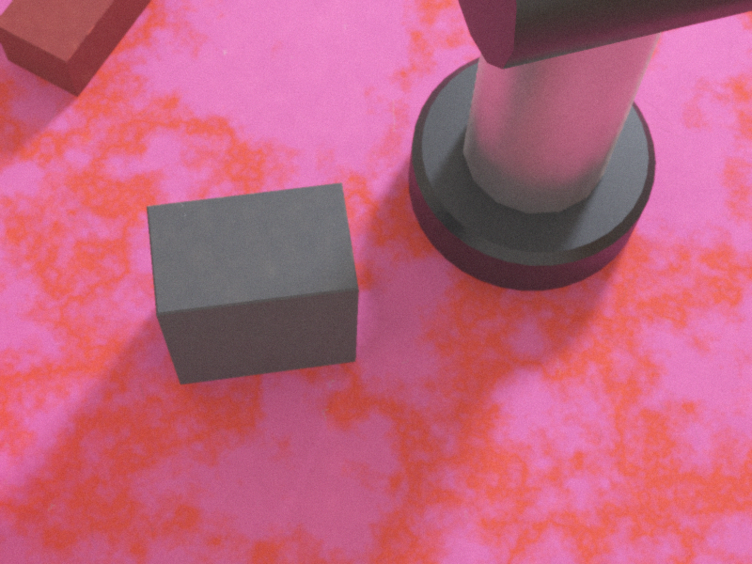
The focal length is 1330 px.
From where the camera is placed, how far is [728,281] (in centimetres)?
56.5

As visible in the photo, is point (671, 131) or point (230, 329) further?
point (671, 131)

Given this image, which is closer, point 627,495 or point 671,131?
point 627,495

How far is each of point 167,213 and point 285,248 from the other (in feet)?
0.147

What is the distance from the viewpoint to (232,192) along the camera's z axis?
22.62 inches

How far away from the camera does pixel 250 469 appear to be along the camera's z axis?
0.528 metres

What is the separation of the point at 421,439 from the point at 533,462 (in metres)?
0.046

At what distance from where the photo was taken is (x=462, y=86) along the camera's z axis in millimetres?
558

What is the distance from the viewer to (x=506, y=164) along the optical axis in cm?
50.7

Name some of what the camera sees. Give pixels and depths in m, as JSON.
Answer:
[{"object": "box", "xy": [255, 282], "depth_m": 0.472}]

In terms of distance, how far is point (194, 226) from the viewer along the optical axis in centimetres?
48.0

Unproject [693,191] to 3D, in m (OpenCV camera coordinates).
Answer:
(0.139, -0.040, 0.581)

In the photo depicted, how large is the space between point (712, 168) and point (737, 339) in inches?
3.15

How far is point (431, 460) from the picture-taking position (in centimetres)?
53.2

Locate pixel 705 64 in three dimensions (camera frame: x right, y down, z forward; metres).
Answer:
(0.150, -0.099, 0.606)

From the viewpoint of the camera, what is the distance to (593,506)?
526 mm

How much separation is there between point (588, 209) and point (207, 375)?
168mm
